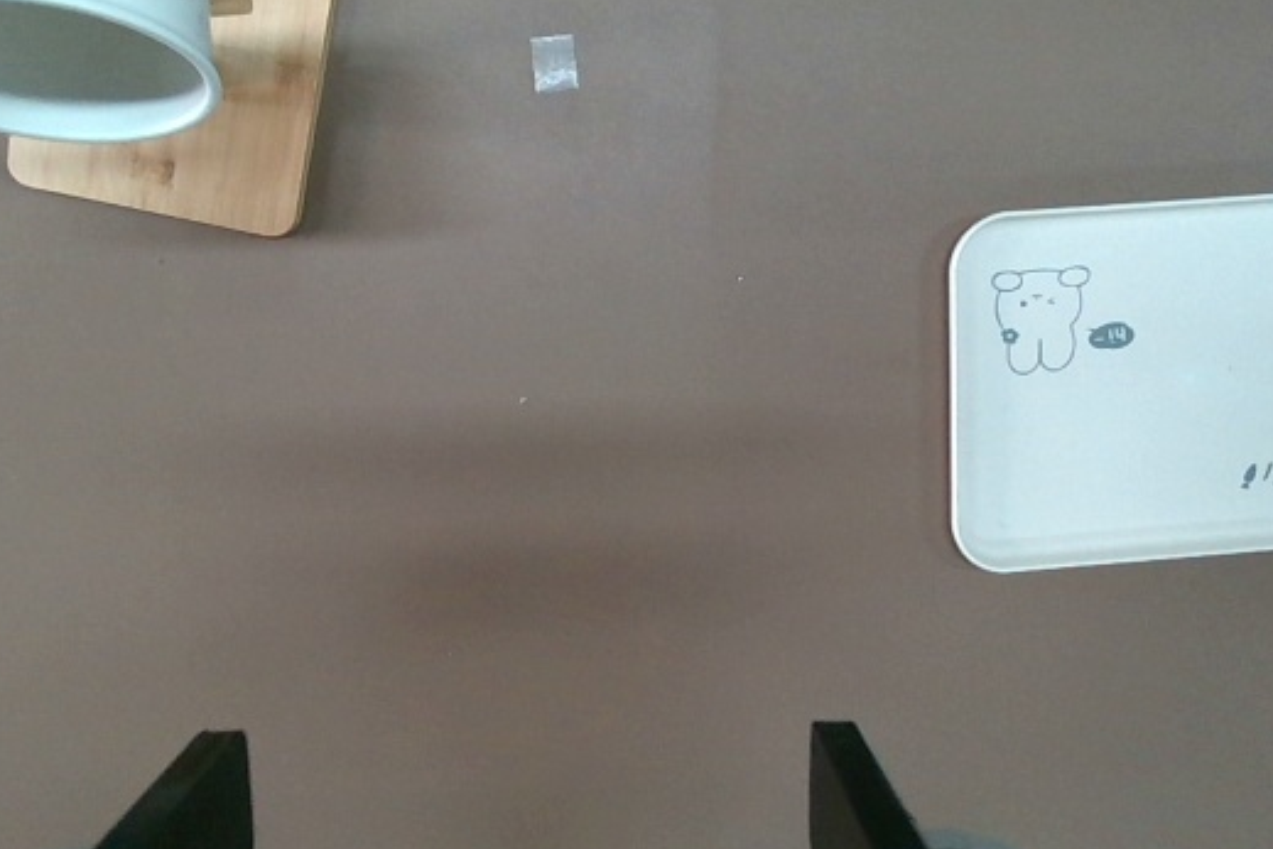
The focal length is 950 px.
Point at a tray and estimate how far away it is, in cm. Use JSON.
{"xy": [1163, 359], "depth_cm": 57.1}
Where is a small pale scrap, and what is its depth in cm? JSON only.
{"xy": [553, 47], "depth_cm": 53.3}
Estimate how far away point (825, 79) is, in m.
0.541
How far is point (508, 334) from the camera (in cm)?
55.6
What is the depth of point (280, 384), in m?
0.556
